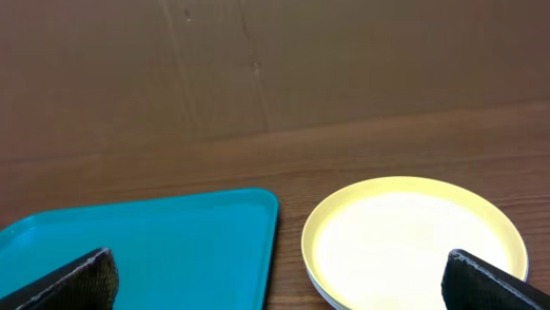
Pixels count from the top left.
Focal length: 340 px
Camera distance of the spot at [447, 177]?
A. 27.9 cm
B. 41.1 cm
B. 41.1 cm
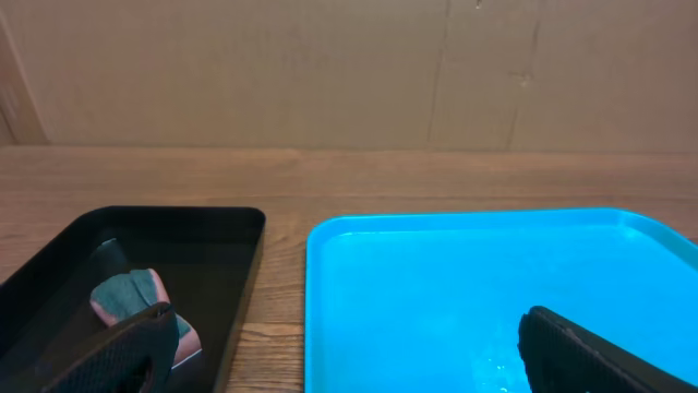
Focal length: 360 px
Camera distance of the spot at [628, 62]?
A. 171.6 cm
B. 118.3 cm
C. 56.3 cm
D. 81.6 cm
C. 56.3 cm
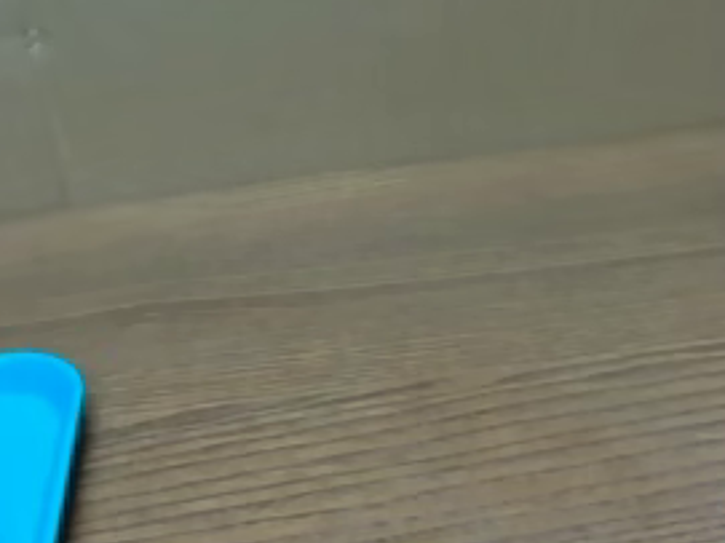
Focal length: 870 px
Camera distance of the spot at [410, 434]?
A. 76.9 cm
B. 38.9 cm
B. 38.9 cm
